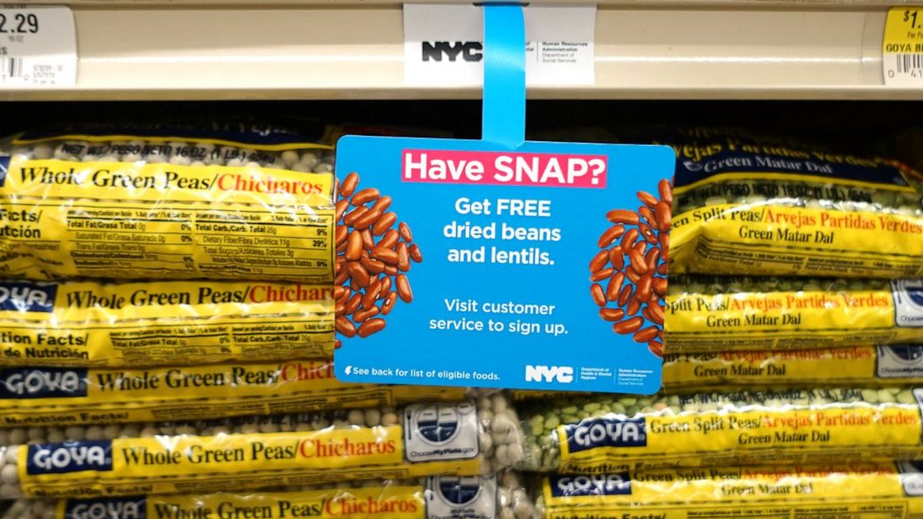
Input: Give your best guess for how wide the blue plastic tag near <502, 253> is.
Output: About 12.7cm, judging by the image.
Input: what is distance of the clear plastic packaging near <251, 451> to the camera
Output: I'd say 37.3cm.
